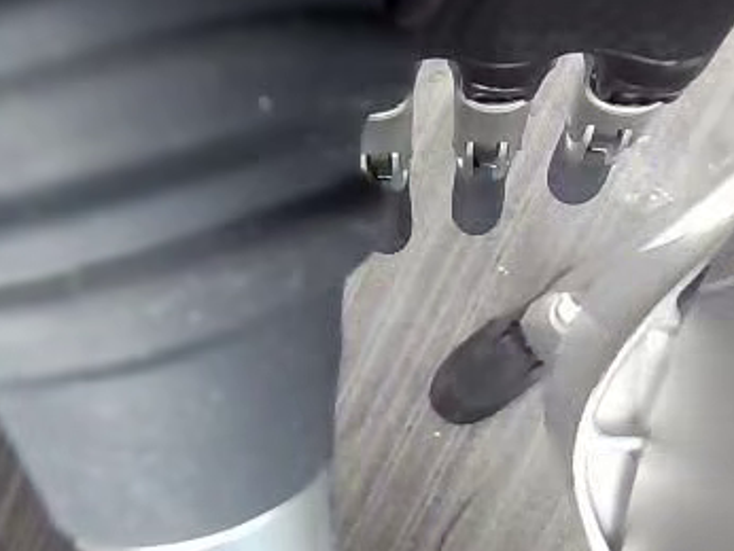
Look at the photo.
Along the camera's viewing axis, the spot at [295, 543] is 59 millimeters out.
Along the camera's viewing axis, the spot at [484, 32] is 84 millimeters out.
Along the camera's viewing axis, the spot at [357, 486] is 594 millimeters out.
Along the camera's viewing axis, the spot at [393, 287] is 590 millimeters out.
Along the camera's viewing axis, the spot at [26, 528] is 674 millimeters out.
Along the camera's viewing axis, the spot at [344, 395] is 598 millimeters out.
